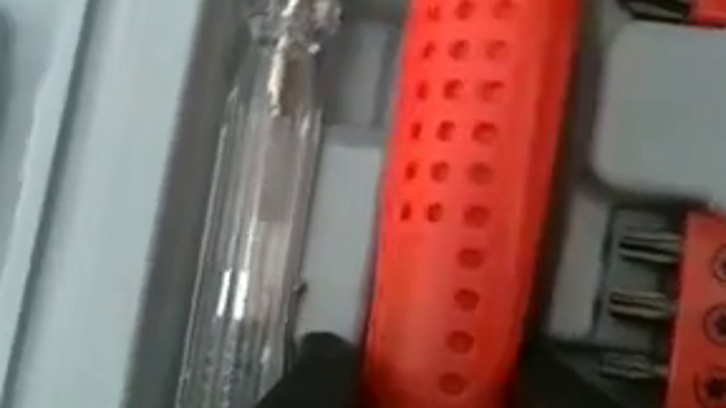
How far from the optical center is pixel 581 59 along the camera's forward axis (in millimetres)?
95

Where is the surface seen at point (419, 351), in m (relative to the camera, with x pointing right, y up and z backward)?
(0.006, -0.015, -0.084)

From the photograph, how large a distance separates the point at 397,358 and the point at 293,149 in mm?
30

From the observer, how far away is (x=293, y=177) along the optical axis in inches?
3.91

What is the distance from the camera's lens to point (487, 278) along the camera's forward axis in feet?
0.278

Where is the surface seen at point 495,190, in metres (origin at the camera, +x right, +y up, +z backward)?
(0.014, 0.001, -0.086)

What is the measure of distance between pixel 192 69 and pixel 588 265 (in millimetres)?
52

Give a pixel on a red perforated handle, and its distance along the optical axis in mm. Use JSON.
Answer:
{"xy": [482, 157], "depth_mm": 86}

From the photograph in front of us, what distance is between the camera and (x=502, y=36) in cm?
8.7

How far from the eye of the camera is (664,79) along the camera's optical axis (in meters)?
0.091

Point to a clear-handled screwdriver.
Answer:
[258,180]

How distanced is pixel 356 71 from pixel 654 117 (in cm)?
3.6

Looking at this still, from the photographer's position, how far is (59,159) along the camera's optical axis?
0.342 feet

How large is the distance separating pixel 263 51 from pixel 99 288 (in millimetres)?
36

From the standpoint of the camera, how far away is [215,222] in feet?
0.330

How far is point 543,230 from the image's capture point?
92mm
